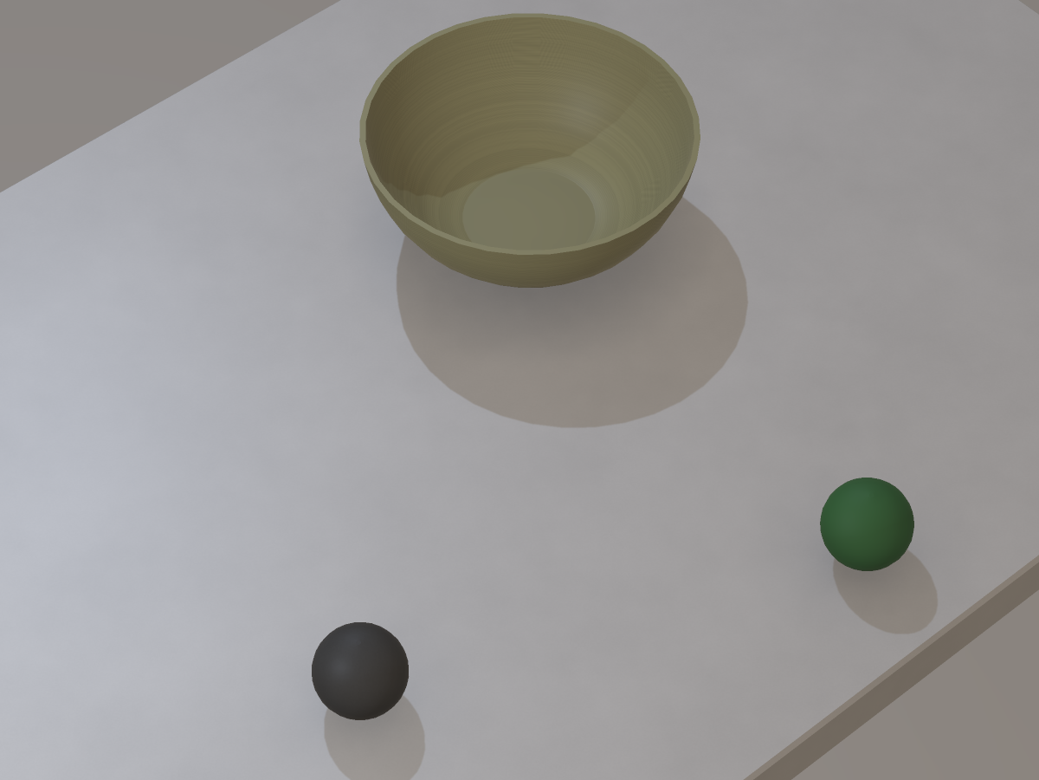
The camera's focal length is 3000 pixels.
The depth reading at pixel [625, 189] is 152 centimetres.
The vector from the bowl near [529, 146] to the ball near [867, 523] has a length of 31 centimetres.
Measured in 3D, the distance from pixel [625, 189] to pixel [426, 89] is 11 centimetres.
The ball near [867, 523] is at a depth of 135 centimetres.
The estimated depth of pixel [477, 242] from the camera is 151 centimetres.
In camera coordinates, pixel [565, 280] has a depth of 145 centimetres.
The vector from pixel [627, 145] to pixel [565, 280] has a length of 11 centimetres.
